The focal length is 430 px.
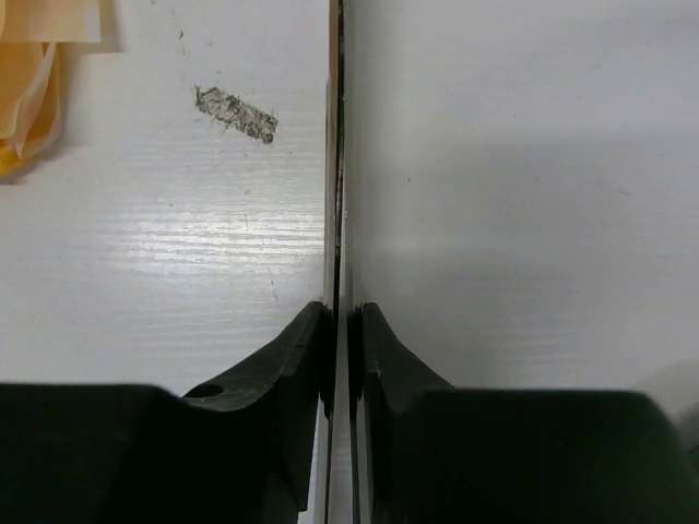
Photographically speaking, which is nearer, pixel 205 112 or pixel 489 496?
pixel 489 496

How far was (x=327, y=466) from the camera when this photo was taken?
15.2cm

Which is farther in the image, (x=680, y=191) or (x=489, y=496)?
(x=680, y=191)

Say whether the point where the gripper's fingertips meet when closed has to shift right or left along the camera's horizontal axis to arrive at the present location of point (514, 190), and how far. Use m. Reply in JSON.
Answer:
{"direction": "right", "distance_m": 0.060}

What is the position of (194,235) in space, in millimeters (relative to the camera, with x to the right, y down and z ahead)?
(-59, -8, 153)

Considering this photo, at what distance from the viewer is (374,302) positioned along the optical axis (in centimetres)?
15.2

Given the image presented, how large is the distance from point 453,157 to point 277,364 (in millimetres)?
95

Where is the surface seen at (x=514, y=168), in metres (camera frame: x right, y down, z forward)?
(0.054, -0.031, 0.148)

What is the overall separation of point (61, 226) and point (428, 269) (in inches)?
5.24

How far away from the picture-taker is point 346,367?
5.87 inches

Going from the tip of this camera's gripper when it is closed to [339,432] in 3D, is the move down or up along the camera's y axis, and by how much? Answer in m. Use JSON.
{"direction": "down", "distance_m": 0.043}

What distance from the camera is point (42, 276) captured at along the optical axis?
155 mm

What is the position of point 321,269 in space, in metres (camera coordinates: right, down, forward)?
(-0.013, 0.004, 0.152)

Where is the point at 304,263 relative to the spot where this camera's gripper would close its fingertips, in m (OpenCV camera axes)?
(-0.014, -0.017, 0.003)

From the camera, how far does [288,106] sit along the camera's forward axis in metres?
0.149

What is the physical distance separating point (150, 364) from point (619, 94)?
0.191 metres

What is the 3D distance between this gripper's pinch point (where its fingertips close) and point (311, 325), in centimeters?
3.1

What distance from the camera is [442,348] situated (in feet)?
0.501

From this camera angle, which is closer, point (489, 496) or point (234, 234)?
point (489, 496)

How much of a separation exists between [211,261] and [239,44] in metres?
0.076

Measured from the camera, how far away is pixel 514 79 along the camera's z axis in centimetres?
14.6

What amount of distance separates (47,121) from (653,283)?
21.6cm

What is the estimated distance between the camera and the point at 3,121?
13.5cm

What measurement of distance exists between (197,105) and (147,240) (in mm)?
51

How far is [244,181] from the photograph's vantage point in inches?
5.94
